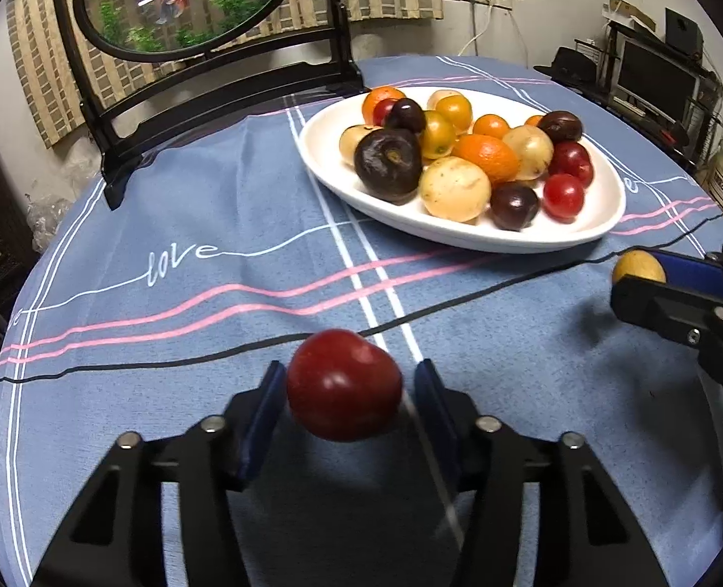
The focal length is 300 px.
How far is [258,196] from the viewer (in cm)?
20.2

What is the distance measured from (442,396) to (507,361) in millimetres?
50

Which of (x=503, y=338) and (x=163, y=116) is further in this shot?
(x=163, y=116)

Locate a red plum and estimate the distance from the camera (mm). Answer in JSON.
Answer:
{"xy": [344, 385], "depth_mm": 88}

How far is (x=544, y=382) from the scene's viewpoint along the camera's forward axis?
0.375ft

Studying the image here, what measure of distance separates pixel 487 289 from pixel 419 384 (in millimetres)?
65

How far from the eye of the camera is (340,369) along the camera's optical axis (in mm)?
90

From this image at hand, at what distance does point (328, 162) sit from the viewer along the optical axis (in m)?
0.189

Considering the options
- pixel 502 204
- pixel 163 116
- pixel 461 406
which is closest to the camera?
pixel 461 406

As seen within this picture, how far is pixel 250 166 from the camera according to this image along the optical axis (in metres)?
0.232

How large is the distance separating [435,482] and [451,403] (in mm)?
37

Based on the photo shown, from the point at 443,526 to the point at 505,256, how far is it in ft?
0.448

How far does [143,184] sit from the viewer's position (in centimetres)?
26.2

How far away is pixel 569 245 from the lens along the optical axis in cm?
12.1

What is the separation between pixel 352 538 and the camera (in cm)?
8.3

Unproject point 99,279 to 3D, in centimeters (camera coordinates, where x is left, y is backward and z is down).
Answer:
(21.2, -17.6, -1.1)

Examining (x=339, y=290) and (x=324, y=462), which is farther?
(x=339, y=290)

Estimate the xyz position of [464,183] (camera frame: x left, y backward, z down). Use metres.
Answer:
(-0.052, -0.139, -0.055)
